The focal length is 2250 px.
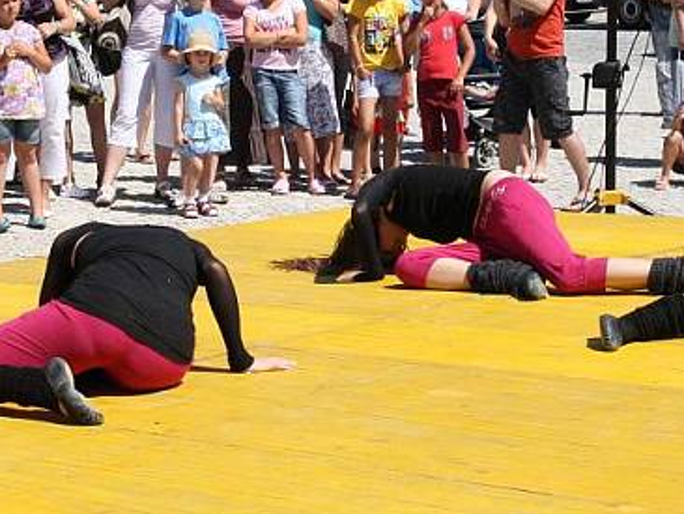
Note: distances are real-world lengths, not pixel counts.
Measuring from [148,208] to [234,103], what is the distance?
1.45 m

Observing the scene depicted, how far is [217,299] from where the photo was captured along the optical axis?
7.32 m

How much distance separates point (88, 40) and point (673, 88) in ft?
13.4

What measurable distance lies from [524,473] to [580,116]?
14.1 metres

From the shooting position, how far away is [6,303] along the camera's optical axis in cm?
962

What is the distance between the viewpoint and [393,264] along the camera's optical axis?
982cm

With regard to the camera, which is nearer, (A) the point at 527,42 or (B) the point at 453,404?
(B) the point at 453,404

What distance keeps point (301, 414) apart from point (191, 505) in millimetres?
1210

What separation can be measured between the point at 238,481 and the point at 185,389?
1.33 m

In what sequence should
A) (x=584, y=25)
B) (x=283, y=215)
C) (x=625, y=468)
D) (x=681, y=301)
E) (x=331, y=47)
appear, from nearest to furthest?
(x=625, y=468) < (x=681, y=301) < (x=283, y=215) < (x=331, y=47) < (x=584, y=25)

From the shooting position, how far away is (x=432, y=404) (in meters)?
7.08

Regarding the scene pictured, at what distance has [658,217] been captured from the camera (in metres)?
11.6

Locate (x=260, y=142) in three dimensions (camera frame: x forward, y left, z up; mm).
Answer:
(15716, 568, 796)

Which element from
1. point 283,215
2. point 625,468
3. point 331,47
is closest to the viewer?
point 625,468

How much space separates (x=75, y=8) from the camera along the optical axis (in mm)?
14505

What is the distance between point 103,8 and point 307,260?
5.23 m

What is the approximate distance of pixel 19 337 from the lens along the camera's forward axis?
23.5 feet

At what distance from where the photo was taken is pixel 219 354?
26.5 ft

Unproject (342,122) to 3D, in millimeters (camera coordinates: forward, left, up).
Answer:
(16702, -7, 998)

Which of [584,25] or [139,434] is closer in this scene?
[139,434]

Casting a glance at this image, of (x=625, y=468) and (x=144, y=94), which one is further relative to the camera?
(x=144, y=94)

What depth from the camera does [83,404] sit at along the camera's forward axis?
6.87 meters

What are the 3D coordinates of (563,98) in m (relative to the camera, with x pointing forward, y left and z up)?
(13.20, -1.30, 0.93)
